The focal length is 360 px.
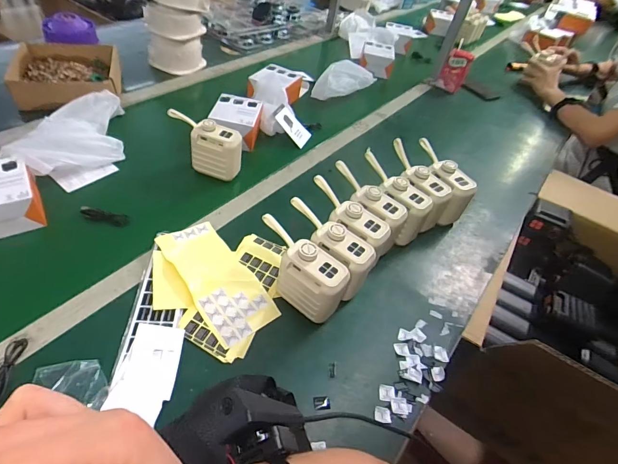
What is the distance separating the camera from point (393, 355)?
1.635ft

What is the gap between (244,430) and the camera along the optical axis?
0.799 feet

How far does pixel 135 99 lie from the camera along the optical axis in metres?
0.840

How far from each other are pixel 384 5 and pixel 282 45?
725 mm

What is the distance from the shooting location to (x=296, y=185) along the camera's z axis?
27.84 inches

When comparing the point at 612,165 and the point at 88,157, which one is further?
the point at 612,165

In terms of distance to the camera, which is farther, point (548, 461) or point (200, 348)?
point (548, 461)

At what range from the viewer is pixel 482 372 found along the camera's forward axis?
0.636 m

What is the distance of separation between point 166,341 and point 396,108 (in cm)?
84.6

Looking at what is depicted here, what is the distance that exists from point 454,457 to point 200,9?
5.055 ft

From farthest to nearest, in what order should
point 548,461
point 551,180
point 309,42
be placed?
point 551,180 → point 309,42 → point 548,461

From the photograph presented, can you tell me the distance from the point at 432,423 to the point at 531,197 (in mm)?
830

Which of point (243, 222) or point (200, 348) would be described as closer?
point (200, 348)

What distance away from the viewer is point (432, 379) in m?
0.484

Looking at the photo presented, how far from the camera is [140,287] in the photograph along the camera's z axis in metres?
0.491

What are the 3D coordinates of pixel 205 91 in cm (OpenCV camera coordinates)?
(-31.3, -42.0, 105.4)

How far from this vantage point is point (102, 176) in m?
0.650

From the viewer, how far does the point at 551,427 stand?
1.938 feet

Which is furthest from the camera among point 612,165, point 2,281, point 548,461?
point 612,165

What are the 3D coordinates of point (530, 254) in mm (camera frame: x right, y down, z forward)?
(506, 52, 866)

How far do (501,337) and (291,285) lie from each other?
16.93 inches

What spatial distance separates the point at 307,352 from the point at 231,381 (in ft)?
0.420

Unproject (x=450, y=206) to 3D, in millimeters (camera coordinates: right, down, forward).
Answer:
(248, -46, 656)
